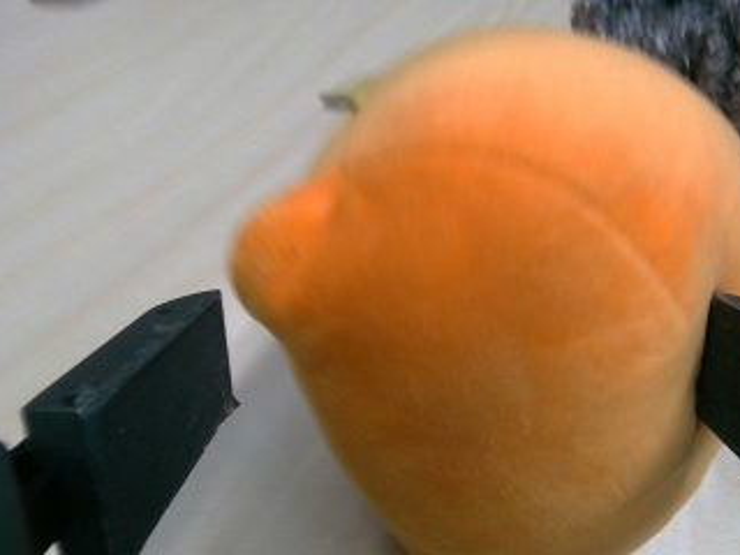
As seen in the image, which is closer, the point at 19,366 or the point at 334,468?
the point at 334,468

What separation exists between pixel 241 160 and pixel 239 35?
124 mm

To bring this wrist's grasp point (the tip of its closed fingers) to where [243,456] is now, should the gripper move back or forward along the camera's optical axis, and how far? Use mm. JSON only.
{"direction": "forward", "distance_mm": 43}

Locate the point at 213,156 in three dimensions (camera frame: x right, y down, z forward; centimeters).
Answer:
(-7.3, -5.8, 24.6)

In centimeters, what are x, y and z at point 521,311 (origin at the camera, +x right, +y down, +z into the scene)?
(2.1, 0.5, 6.9)

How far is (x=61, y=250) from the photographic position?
0.687ft

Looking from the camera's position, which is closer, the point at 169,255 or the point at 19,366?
the point at 19,366

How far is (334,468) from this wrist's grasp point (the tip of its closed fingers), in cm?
7.1

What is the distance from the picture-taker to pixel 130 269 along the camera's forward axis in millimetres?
202

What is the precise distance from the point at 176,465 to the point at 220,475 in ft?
0.269

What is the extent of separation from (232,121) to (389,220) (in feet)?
0.712

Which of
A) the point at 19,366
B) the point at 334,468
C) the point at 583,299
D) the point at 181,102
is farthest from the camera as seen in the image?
the point at 181,102

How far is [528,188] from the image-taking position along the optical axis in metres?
0.069

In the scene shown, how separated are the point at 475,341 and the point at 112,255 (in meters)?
0.180

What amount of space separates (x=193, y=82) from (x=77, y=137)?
0.067 m

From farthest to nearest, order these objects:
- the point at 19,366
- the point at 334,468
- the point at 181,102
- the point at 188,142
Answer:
1. the point at 181,102
2. the point at 188,142
3. the point at 19,366
4. the point at 334,468

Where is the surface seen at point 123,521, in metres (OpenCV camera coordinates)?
(-0.031, 0.031, 0.066)

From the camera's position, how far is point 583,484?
7.6cm

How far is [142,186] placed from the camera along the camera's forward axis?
9.17 inches

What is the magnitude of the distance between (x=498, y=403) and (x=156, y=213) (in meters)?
0.190

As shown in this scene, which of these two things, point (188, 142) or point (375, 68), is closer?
point (188, 142)

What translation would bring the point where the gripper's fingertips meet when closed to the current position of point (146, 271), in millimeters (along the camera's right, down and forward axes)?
(-105, -10, 89)

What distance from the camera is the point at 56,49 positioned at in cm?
30.8

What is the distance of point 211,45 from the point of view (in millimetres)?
313

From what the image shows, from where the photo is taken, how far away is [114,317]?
7.43 inches

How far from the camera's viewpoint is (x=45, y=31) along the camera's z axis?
12.70 inches

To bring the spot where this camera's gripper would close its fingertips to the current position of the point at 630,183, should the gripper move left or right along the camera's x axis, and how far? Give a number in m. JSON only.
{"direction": "right", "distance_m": 0.019}
